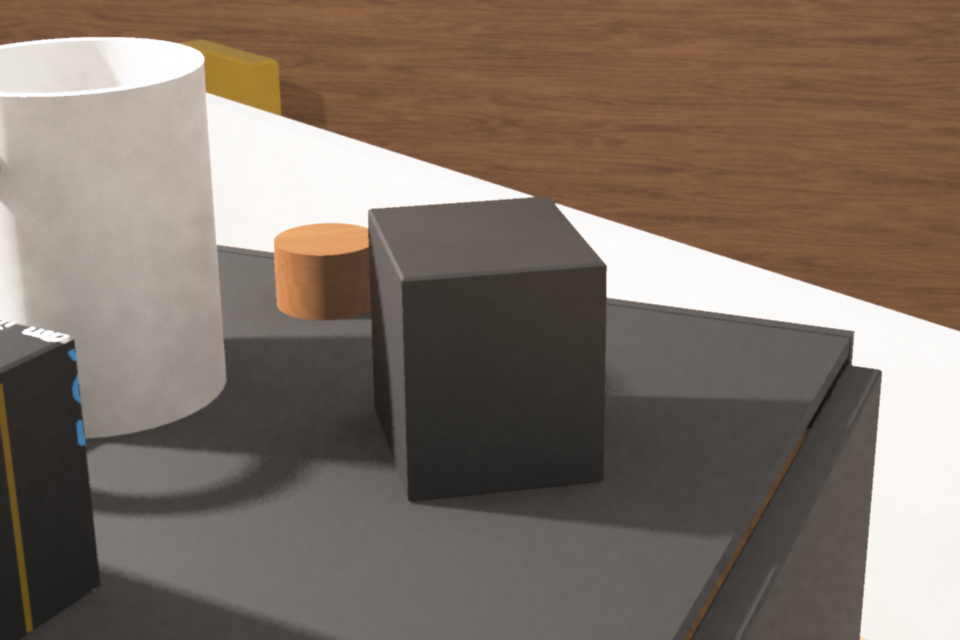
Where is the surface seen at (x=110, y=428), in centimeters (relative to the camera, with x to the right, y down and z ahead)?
(-10.7, 3.1, 47.9)

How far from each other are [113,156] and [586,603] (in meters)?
0.179

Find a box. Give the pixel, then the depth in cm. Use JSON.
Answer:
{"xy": [487, 346], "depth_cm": 42.8}

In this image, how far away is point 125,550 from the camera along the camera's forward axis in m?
0.417

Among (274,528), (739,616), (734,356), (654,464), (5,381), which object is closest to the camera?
(5,381)

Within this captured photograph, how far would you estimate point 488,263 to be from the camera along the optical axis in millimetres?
426

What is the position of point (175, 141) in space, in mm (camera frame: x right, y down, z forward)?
(-86, -50, 466)

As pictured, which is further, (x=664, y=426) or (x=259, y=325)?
(x=259, y=325)

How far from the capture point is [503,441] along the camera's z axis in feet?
1.438

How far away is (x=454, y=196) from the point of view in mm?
1078

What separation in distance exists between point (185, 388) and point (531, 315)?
0.120m

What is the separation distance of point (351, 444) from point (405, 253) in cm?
6.8

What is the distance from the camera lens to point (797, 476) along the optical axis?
1.538ft

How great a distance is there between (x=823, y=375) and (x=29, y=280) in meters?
0.241

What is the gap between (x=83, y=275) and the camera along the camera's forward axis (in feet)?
1.514

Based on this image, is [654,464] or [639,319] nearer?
[654,464]

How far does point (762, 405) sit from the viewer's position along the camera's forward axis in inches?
19.52

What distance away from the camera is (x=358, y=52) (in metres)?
2.600
